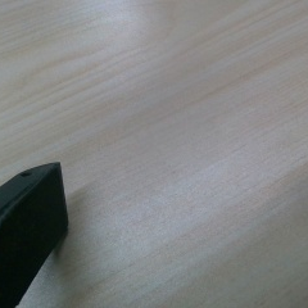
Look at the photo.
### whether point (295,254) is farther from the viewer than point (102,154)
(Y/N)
N

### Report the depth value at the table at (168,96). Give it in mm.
About 125 millimetres from the camera.

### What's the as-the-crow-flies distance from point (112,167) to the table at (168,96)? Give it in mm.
About 41 millimetres apart.

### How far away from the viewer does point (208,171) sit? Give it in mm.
Approximately 108 millimetres.

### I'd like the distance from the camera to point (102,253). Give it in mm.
I'd estimate 98 millimetres.

